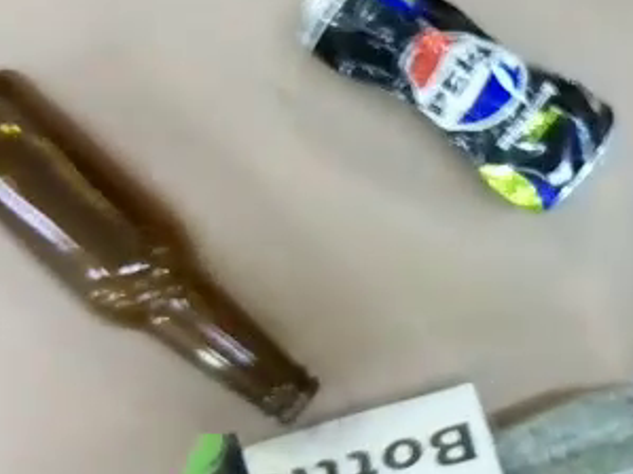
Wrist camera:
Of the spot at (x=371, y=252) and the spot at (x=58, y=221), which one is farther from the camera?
spot at (x=371, y=252)
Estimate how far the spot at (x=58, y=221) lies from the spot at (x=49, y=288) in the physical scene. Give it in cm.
6.5
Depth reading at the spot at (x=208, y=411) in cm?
35.2
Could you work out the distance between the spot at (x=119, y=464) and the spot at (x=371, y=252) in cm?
16.0
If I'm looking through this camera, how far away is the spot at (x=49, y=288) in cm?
35.0
